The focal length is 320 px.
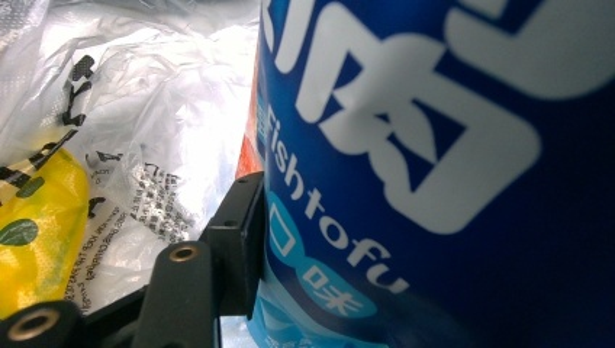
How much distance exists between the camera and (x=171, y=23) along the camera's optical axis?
16.6 centimetres

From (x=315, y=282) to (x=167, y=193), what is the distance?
0.126 meters

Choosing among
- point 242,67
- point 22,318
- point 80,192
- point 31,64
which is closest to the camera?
point 22,318

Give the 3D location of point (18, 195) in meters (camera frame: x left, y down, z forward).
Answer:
(0.120, 0.009, 0.130)

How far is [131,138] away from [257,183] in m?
0.135

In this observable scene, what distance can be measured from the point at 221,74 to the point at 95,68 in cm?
8.5

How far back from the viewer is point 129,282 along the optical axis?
0.454ft

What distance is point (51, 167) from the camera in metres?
0.142

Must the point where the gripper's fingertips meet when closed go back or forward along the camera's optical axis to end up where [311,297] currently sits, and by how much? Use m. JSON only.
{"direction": "back", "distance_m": 0.045}

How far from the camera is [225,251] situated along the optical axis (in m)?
0.071

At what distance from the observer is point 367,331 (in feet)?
0.206

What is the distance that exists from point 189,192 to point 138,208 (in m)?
0.026

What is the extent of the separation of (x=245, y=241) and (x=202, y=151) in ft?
0.431

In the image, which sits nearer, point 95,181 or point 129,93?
point 95,181

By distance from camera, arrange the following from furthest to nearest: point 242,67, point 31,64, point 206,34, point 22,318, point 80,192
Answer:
point 242,67 > point 206,34 > point 80,192 > point 31,64 > point 22,318

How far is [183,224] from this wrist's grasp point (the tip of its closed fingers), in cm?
8.6

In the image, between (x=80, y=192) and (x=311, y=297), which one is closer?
(x=311, y=297)

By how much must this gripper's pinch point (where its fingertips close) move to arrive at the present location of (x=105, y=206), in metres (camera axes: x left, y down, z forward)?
(0.109, 0.010, 0.043)

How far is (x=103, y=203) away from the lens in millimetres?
156

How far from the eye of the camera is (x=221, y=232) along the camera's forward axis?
7.1 centimetres

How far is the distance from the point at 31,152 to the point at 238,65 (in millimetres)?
137

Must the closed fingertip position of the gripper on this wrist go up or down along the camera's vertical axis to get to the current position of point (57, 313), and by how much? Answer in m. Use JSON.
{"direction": "down", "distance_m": 0.018}

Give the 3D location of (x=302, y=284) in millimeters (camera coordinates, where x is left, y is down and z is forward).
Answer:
(1, 24, 67)

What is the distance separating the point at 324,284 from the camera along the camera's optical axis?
0.062 meters

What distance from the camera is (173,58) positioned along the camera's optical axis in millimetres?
201

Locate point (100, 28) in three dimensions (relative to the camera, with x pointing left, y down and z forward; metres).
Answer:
(0.098, -0.070, 0.149)

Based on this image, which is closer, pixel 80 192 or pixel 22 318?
pixel 22 318
